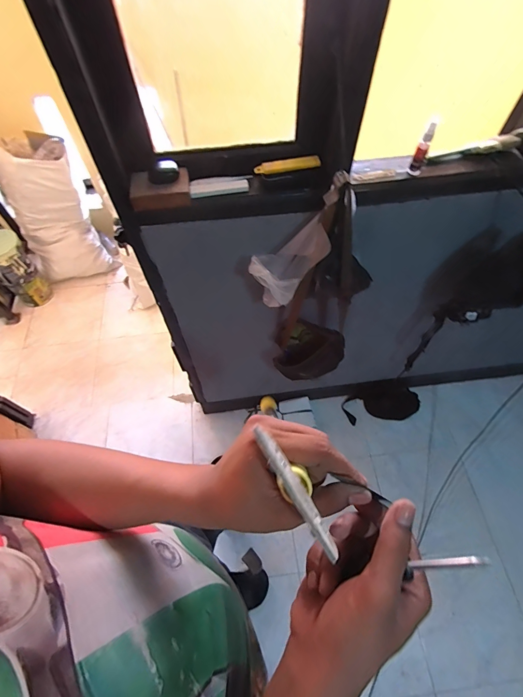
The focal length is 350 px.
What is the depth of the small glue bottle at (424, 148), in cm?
67.6
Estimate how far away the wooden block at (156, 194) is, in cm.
67.4
